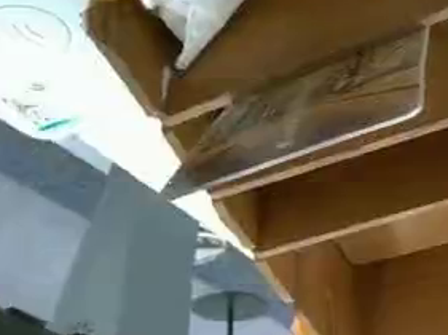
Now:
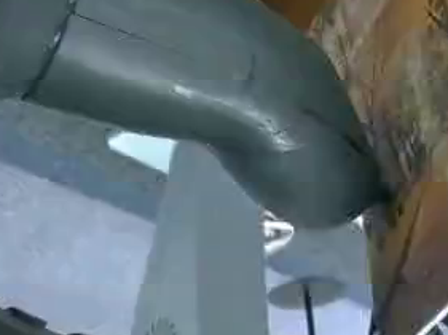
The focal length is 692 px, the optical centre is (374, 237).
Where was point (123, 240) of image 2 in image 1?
[52, 233]
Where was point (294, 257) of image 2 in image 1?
[222, 270]
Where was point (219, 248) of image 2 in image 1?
[149, 258]
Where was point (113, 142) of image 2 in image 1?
[57, 136]
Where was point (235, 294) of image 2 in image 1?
[159, 301]
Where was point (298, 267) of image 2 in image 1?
[226, 279]
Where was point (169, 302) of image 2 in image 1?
[91, 305]
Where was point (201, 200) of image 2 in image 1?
[138, 208]
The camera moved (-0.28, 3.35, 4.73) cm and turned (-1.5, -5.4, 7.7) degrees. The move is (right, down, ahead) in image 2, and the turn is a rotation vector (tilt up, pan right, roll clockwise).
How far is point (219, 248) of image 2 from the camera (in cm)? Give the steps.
In image 1: (149, 258)
Lens distortion: small
With the camera's turn undone = (149, 258) rotated by (1.5, 5.4, -7.7) degrees = (223, 264)
Shift in y = 264 - 248 = 16 px
Pixels from centre = 264 - 237 = 27 px
Depth = (focal length * move down - pixels from centre * move ahead) / shift = (692 * 3.35 - 27 * 4.73) / 16 = (2318.2 - 127.71) / 16 = 2190.49 / 16 = 136.9 cm
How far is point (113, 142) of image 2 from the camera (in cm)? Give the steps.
In image 1: (57, 136)
Lens distortion: small
With the camera's turn undone = (57, 136) rotated by (1.5, 5.4, -7.7) degrees = (120, 159)
Shift in y = 159 - 142 = 17 px
Pixels from centre = 159 - 237 = -78 px
Depth = (focal length * move down - pixels from centre * move ahead) / shift = (692 * 3.35 - (-78) * 4.73) / 17 = (2318.2 - (-368.94)) / 17 = 2687.14 / 17 = 158.1 cm
